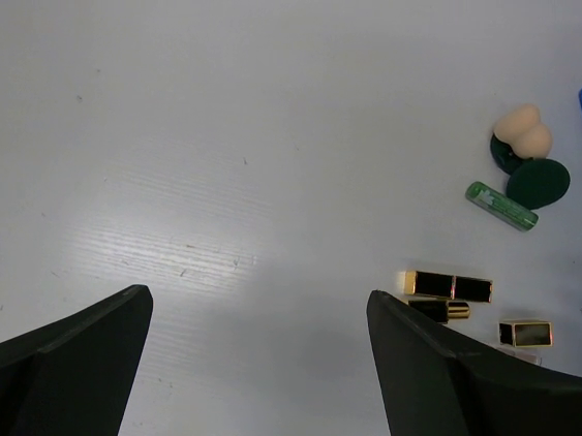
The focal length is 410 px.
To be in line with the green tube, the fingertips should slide 21.7 cm to the right.
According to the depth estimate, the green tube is 38.3 cm from the camera.
